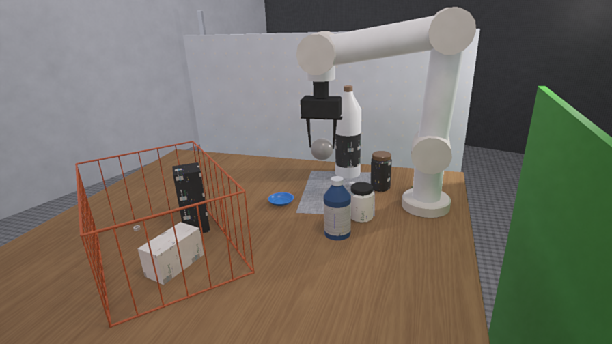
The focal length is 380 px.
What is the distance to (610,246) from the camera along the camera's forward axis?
650mm

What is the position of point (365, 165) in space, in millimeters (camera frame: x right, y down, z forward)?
(222, -24, 1426)

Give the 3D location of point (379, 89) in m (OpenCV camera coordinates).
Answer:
(0.292, -0.330, 1.513)

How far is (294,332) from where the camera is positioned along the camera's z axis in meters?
0.704

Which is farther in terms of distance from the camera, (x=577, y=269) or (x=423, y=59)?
(x=423, y=59)

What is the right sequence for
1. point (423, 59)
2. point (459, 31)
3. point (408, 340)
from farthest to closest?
point (423, 59)
point (459, 31)
point (408, 340)

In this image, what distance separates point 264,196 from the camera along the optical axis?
3.996 ft

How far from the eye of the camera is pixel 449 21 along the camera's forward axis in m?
0.864

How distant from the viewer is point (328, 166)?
4.705 ft

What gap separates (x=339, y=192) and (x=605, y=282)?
0.535 meters

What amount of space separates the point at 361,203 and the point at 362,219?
1.91 inches

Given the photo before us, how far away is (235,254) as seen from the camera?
3.064ft

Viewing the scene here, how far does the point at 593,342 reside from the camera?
2.237ft

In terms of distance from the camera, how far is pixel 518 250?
4.052ft

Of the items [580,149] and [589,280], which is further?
[580,149]

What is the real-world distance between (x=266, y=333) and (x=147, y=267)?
0.325m

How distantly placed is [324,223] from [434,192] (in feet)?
1.071

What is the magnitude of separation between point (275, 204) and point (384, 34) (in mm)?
558

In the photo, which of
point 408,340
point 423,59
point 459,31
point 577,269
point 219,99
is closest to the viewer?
point 408,340

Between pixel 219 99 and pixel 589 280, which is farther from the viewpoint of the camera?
pixel 219 99

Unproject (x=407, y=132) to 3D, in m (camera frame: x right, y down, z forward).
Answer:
(0.412, -0.162, 1.546)

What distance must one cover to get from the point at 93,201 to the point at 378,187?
923 millimetres

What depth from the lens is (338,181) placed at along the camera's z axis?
3.050 ft
